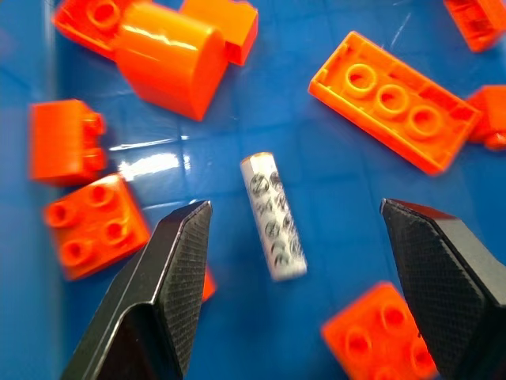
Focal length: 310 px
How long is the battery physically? close to 49 millimetres
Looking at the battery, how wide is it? That'd be about 14 millimetres.
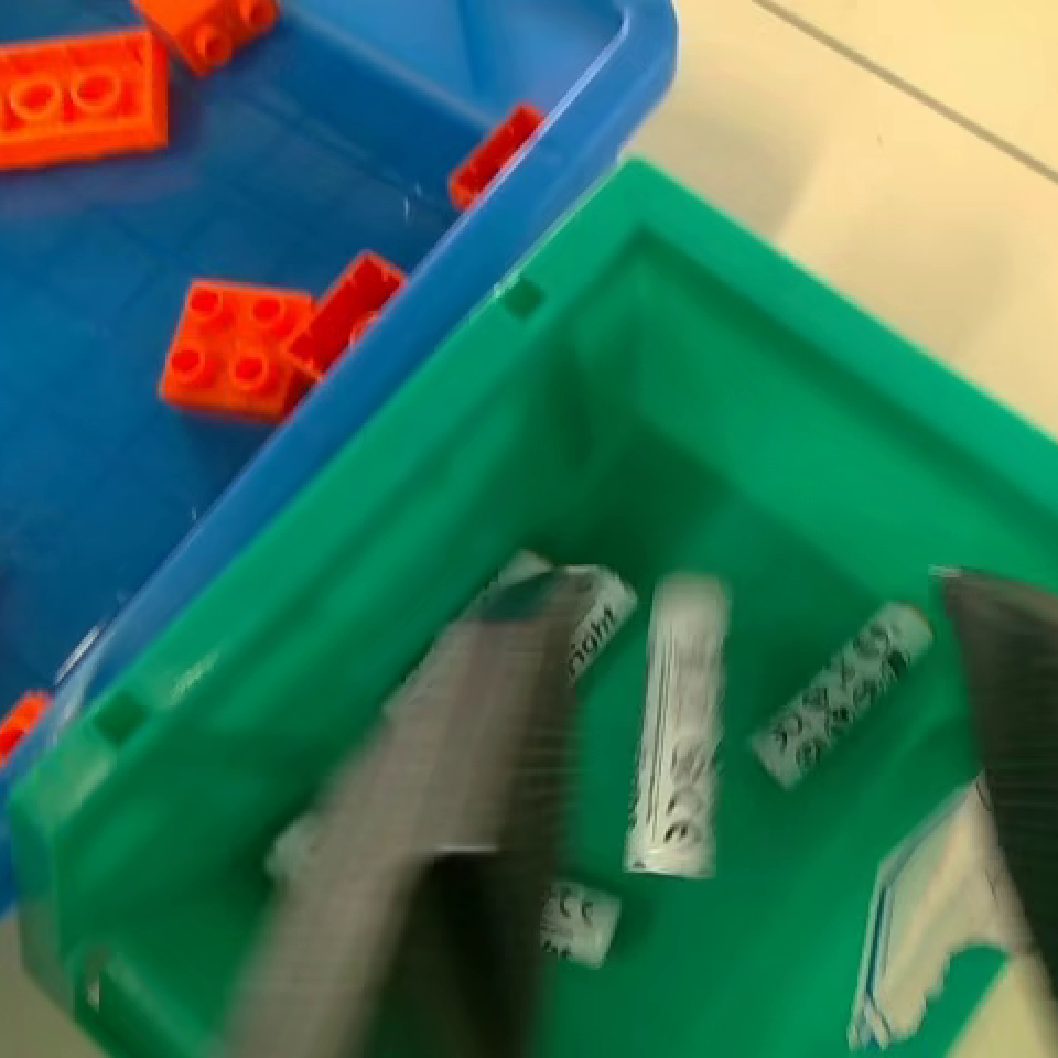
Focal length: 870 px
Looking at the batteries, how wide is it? That'd be about 16 millimetres.
